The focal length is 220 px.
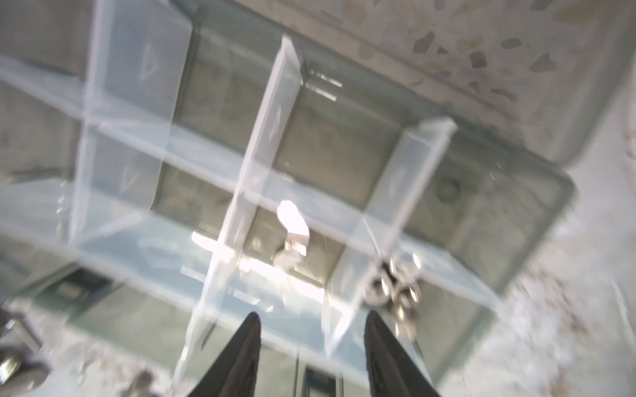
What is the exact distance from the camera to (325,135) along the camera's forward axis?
152 mm

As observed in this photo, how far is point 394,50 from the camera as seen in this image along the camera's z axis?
0.139 metres

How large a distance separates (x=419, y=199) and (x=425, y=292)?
6.8cm

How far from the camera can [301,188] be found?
0.508 feet

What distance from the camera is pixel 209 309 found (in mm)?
117

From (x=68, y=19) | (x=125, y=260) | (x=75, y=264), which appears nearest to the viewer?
(x=125, y=260)

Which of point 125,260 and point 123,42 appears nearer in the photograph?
point 123,42

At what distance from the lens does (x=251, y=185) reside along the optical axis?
114mm

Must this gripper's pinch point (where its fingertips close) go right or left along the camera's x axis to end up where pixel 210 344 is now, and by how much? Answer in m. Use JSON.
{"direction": "left", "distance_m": 0.075}

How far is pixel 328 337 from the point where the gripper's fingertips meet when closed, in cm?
3.9

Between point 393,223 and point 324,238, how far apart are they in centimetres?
7.4

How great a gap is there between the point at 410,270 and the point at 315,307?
70 millimetres

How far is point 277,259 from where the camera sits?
16.6 cm

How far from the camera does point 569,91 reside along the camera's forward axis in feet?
0.454

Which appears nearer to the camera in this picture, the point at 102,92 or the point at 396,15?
the point at 102,92

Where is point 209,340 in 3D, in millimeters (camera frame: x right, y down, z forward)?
(-78, 101, 168)

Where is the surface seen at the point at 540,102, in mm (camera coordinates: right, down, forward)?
(143, -56, 141)

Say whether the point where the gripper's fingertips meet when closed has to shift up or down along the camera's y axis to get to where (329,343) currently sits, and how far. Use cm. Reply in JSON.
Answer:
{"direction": "down", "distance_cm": 2.4}

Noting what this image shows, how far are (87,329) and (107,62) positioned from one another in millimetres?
152

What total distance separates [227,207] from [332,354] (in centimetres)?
11.4

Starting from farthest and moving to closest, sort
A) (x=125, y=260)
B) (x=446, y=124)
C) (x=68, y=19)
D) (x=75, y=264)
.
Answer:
1. (x=75, y=264)
2. (x=68, y=19)
3. (x=125, y=260)
4. (x=446, y=124)

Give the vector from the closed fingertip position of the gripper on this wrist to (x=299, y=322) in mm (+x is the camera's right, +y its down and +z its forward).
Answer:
(-7, 20, 40)

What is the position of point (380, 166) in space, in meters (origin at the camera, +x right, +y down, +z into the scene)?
(0.046, -0.020, 0.153)

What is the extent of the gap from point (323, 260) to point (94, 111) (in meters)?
0.152

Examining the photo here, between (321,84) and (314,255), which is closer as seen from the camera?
(321,84)

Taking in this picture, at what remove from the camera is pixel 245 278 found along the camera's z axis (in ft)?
0.483

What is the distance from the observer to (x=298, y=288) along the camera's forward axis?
161 mm
